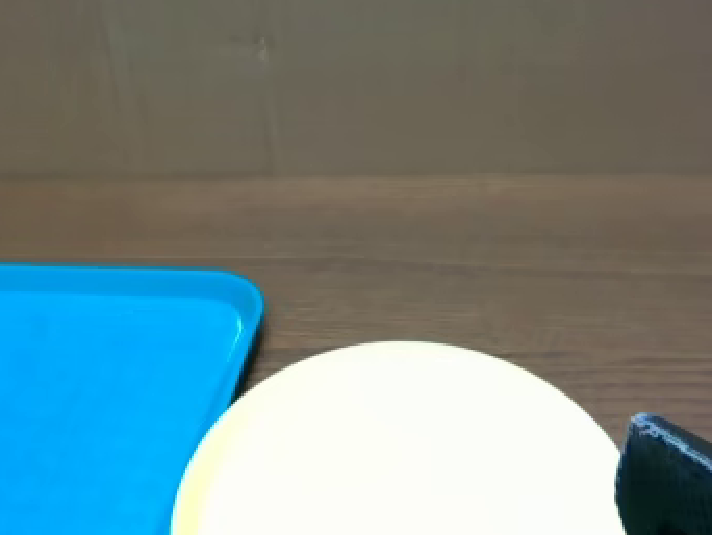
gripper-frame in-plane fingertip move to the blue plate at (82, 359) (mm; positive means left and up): [132, -192]
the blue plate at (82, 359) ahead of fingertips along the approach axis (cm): 26.8
